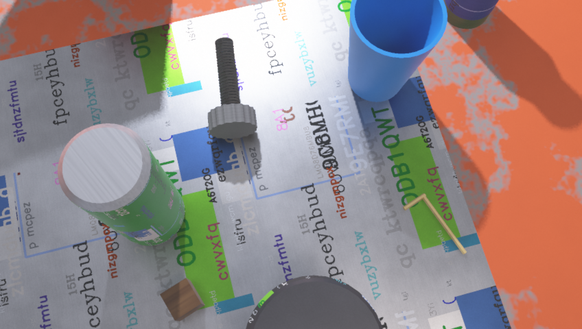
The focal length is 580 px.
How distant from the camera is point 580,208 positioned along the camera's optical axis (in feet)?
1.52

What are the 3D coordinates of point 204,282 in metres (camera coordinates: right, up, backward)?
(-0.066, -0.090, -0.440)

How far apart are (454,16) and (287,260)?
0.835ft

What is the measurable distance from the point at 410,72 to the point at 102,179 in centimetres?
23.4

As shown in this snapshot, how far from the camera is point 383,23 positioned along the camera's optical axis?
458 mm

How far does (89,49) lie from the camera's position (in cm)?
49.5

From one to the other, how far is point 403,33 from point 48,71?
0.978ft

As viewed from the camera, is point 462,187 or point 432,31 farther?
point 462,187

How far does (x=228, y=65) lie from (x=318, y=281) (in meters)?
0.22

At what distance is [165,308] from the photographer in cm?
43.4

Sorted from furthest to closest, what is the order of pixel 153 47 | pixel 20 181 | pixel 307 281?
1. pixel 153 47
2. pixel 20 181
3. pixel 307 281

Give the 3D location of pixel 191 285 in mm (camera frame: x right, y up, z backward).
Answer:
(-73, -89, -422)

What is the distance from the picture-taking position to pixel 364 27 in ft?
1.49

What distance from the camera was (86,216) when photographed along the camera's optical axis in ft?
1.49

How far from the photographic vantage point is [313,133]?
1.565 ft

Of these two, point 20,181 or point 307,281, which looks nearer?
point 307,281

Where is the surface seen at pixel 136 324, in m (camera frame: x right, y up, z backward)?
(-0.115, -0.120, -0.430)

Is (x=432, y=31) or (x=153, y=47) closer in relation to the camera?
(x=432, y=31)

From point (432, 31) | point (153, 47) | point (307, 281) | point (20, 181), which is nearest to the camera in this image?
point (307, 281)

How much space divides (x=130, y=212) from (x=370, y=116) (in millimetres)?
226

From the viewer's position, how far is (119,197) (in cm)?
32.1

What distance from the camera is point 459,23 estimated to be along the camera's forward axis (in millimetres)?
503

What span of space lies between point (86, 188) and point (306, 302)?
5.41 inches
